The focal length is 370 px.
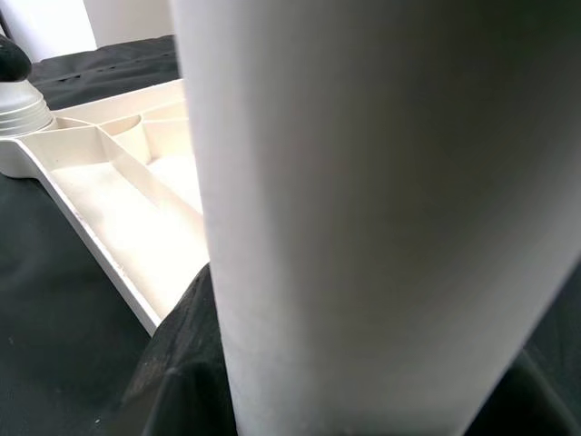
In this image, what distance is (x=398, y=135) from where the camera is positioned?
43mm

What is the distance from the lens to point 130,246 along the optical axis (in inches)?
8.85

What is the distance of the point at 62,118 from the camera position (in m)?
0.335

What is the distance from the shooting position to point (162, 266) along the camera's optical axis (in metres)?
0.212

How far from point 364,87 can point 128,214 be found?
0.797ft

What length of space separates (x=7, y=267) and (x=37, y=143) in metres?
0.125

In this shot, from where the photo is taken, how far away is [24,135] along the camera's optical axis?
279 millimetres

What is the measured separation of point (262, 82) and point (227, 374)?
0.155ft

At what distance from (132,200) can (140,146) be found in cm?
6.7

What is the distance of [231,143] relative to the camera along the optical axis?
5.1 cm

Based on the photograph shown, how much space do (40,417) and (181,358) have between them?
0.126 meters

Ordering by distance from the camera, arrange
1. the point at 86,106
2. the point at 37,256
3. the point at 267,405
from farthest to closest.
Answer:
the point at 86,106 → the point at 37,256 → the point at 267,405

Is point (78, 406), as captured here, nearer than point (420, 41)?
No

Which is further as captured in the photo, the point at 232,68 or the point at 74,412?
the point at 74,412

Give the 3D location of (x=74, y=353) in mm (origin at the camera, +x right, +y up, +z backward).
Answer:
(-99, -64, -167)

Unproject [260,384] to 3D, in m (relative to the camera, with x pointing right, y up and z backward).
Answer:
(-0.005, -0.029, -0.062)

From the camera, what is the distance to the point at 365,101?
1.68 inches

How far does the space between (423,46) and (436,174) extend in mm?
14

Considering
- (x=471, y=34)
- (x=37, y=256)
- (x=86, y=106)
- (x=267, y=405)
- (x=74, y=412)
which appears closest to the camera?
(x=471, y=34)

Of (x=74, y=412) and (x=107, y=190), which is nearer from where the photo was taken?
(x=74, y=412)

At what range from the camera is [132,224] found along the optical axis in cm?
24.4

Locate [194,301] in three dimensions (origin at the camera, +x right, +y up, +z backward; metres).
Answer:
(-0.019, -0.017, -0.071)

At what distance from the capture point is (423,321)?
0.054 m
